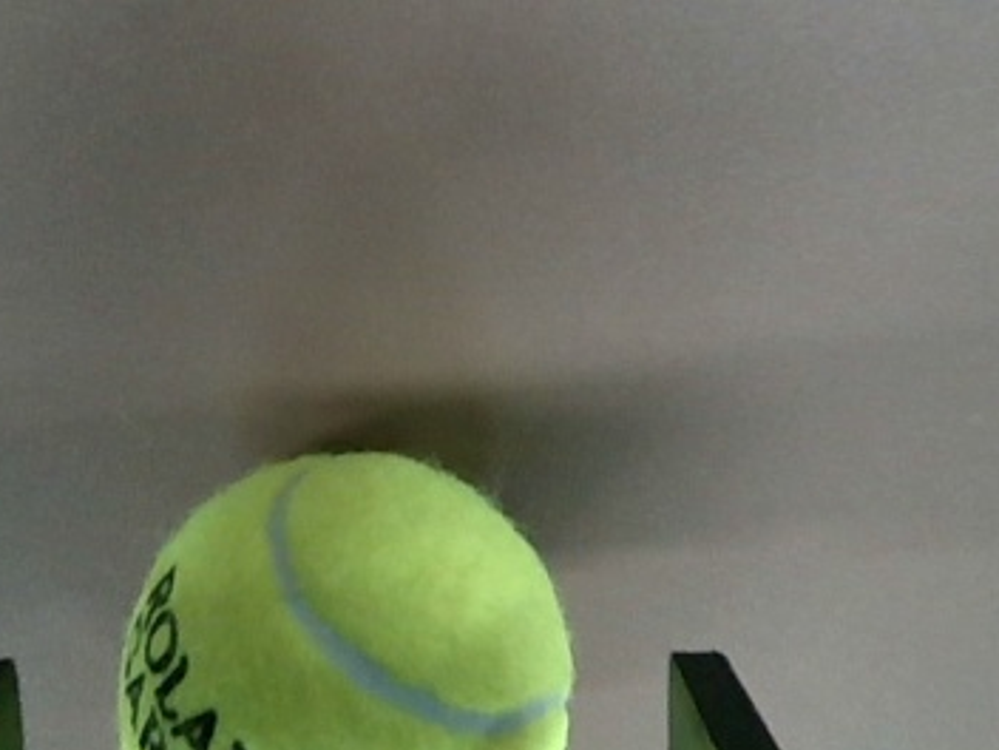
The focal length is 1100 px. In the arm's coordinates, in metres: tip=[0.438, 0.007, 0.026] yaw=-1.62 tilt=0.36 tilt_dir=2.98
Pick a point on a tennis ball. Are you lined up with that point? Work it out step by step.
Tennis ball: at (344, 660)
Where the gripper would land: (346, 674)
Offset right in the image ≈ 0.002 m
Offset up in the image ≈ 0.021 m
Image right, in the arm's axes = (cos(yaw), sin(yaw)) = (cos(-1.62), sin(-1.62)) = (-0.049, -0.999)
Image up, in the arm's axes = (-sin(yaw), cos(yaw)) = (0.999, -0.049)
Move = offset right · image right + offset up · image up = 0.002 · (-0.049, -0.999) + 0.021 · (0.999, -0.049) = (0.021, -0.003) m
Target = tip + move = (0.438, 0.007) + (0.021, -0.003) = (0.459, 0.004) m
Distance to move = √(0.021² + (-0.003)²) = 0.021 m
Lined up (within 0.02 m)? 0.021 ≥ 0.02, so no
